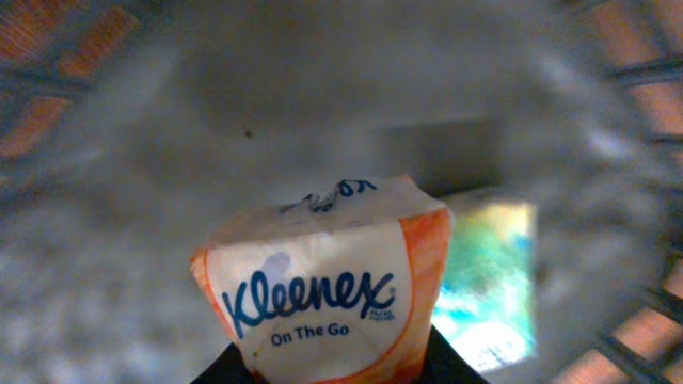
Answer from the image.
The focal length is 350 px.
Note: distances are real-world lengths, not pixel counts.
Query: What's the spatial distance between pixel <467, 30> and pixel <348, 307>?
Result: approx. 11 cm
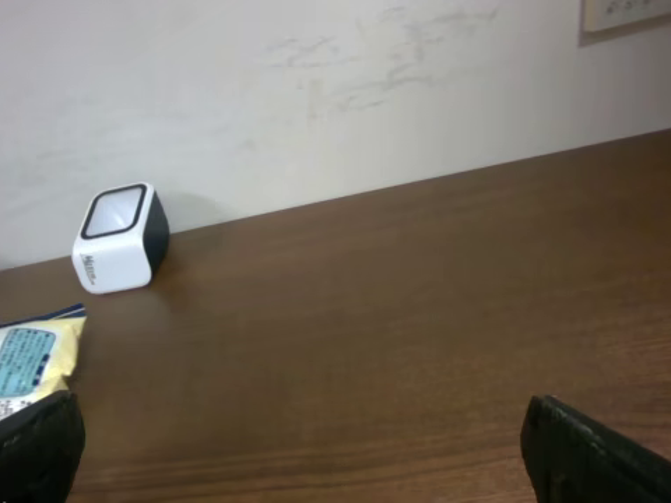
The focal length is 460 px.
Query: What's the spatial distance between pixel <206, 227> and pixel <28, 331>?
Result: approx. 31 cm
